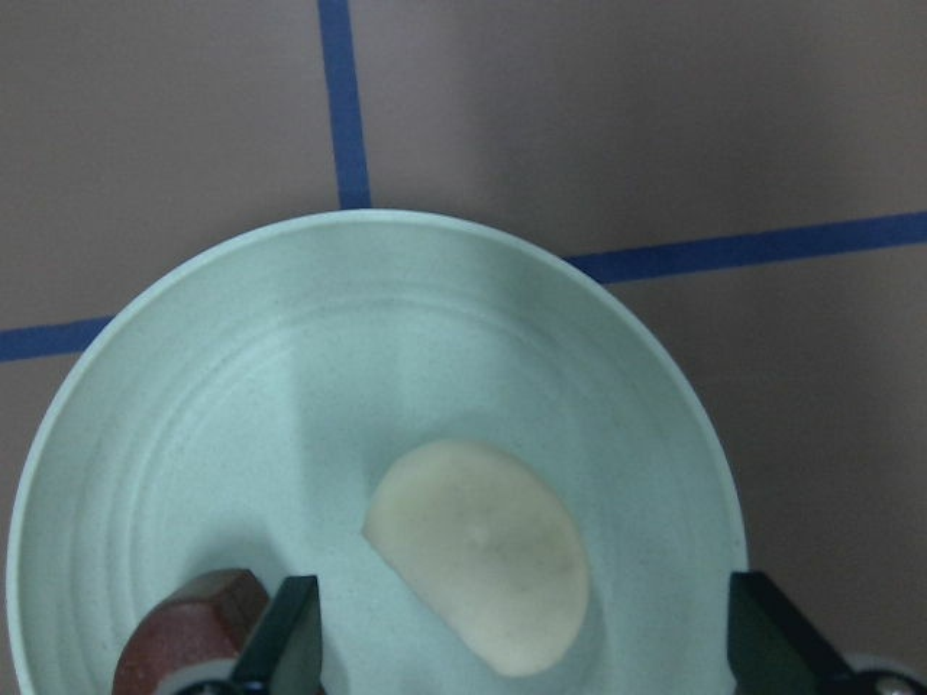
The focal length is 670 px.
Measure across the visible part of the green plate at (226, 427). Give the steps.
True size: about 18.5 cm
Edge pixels: (31, 452), (722, 452)
Apparent size = 722 - 31 = 691 px
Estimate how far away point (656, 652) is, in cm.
19.1
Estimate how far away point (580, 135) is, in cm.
21.0
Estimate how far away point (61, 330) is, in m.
0.209
